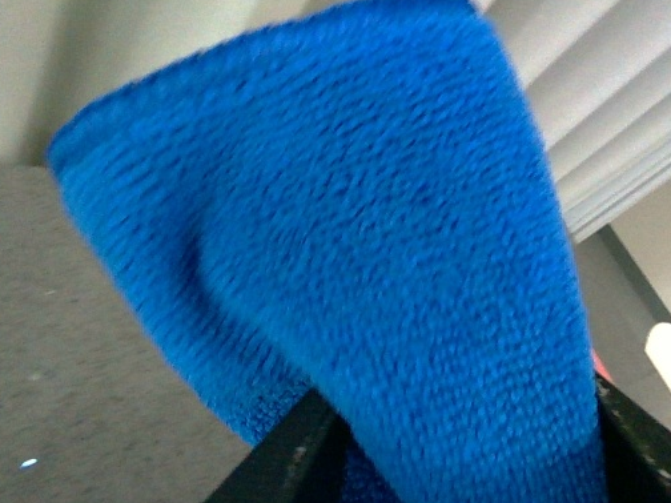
<question>Camera view: the towel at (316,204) left or right of the gripper?</question>
<answer>left</answer>
<question>wrist view, fingers at the towel, up or down?</question>
<answer>up</answer>
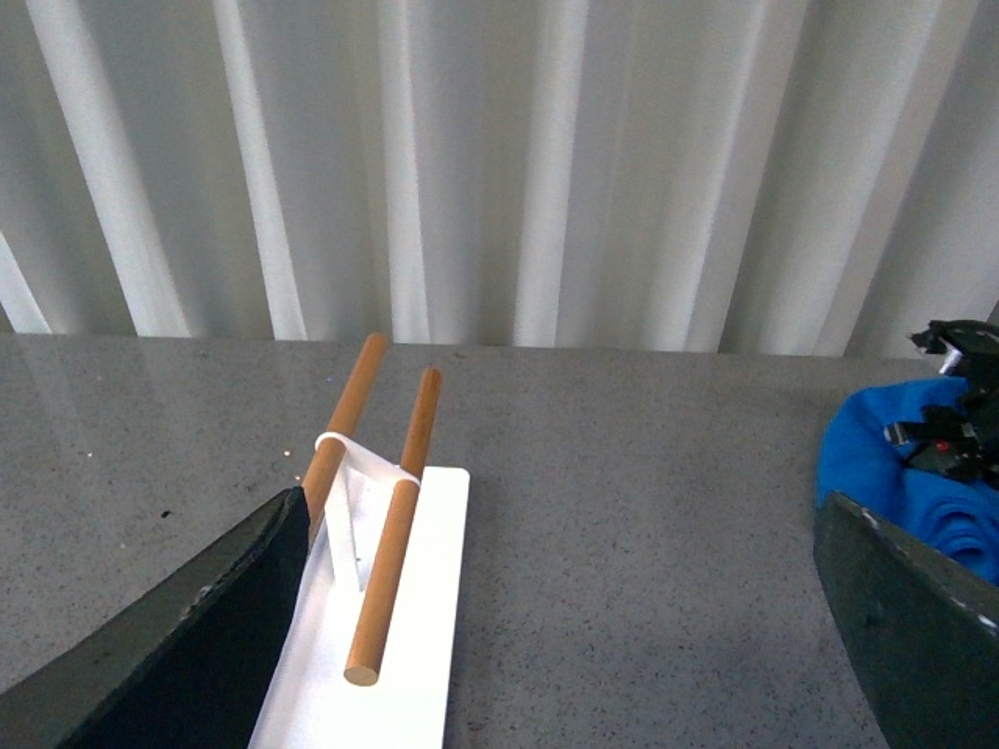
<question>Camera view: the towel at (952,515) left or right of the gripper?</question>
<answer>right</answer>
<question>wrist view, fingers at the towel at (952,515), up or down?</question>
<answer>down</answer>
